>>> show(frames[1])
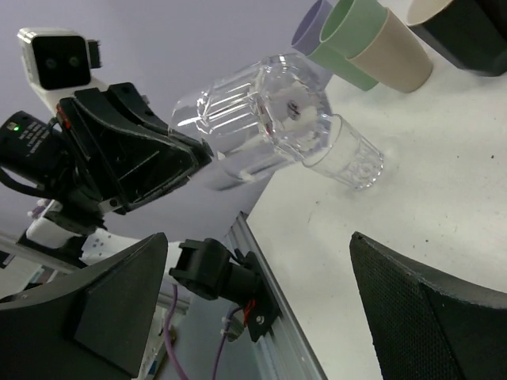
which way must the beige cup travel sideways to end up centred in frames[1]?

left

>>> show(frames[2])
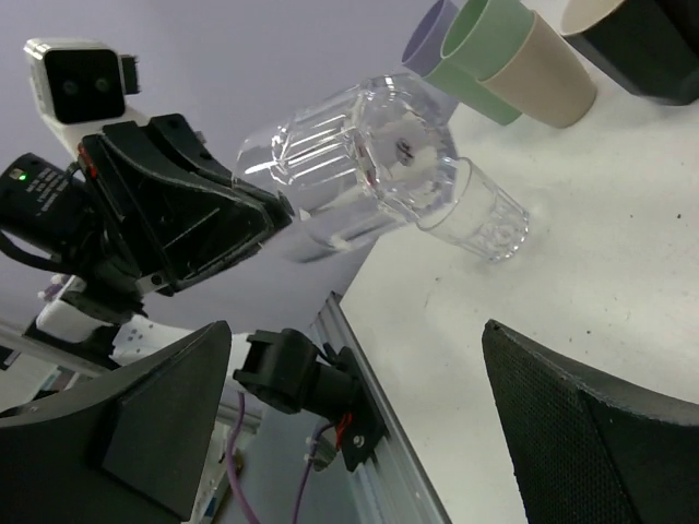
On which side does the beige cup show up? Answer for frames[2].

right

